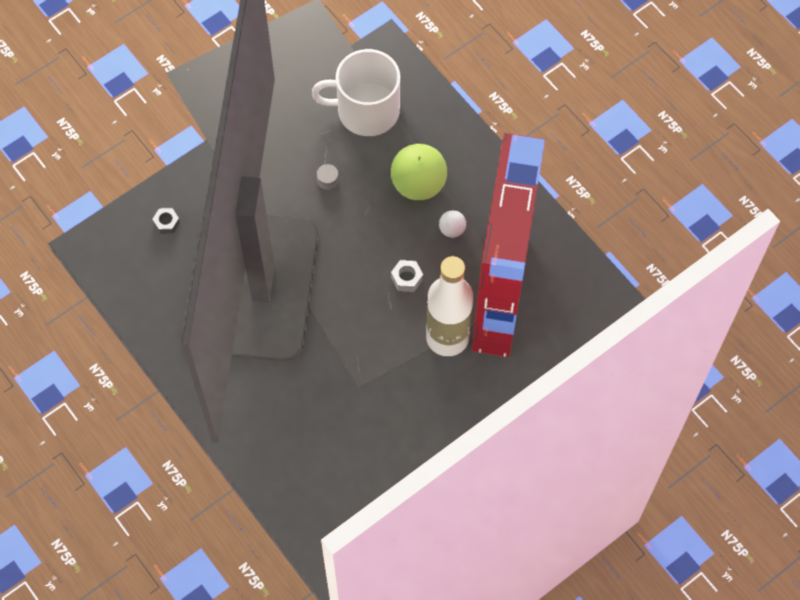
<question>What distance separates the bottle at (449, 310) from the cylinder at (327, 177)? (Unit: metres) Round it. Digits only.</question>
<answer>0.3</answer>
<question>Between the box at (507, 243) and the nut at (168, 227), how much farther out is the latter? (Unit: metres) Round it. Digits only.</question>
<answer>0.3</answer>
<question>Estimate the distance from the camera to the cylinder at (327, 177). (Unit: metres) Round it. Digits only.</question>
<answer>2.4</answer>
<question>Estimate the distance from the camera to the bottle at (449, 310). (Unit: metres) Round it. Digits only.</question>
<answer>2.2</answer>
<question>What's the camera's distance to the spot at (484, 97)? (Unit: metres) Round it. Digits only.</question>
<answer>3.4</answer>
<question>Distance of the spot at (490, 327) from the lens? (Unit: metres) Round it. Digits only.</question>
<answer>2.3</answer>
